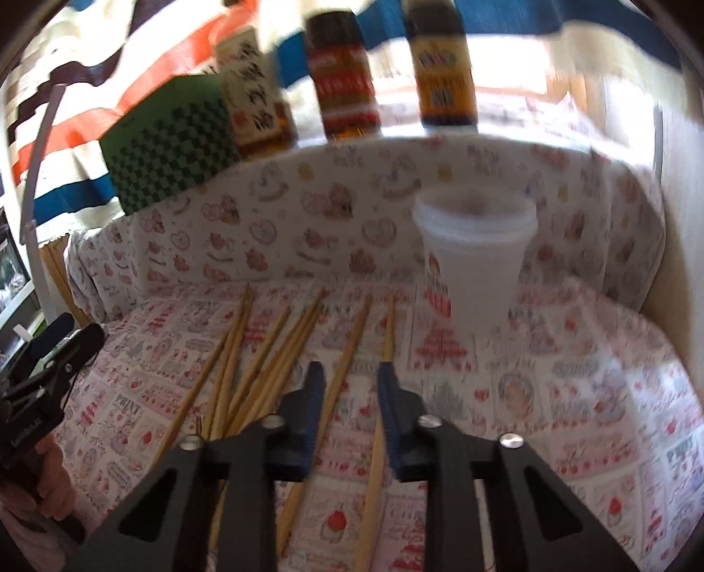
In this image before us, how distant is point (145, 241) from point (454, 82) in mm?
447

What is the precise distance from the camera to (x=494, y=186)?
21.9cm

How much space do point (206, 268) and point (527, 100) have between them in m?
0.518

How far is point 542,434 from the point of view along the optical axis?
124 millimetres

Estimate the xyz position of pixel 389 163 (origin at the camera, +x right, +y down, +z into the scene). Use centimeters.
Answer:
(3.5, -11.3, 23.4)

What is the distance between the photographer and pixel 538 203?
21.9 centimetres

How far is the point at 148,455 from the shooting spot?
0.145m

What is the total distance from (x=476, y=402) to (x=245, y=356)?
196mm

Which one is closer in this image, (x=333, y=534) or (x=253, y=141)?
(x=333, y=534)

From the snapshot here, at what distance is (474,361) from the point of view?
0.186 metres

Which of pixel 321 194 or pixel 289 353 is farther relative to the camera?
pixel 321 194

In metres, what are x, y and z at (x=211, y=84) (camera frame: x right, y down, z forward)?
(-0.162, -0.238, 0.223)

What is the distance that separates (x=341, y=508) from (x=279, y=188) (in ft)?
0.916

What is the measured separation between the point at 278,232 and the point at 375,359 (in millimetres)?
180

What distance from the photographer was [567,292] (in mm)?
215

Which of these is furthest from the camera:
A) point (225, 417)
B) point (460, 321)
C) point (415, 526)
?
point (460, 321)

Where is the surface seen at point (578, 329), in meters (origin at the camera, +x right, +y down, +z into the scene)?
(0.202, 0.036, 0.179)

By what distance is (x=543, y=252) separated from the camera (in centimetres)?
25.0

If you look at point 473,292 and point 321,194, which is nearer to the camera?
point 473,292

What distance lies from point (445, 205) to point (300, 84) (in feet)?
0.704

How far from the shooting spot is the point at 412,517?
0.105 metres

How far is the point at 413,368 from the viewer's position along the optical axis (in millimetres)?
194

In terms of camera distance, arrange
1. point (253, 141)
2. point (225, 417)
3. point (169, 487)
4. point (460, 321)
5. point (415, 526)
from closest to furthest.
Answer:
point (169, 487) < point (415, 526) < point (225, 417) < point (460, 321) < point (253, 141)
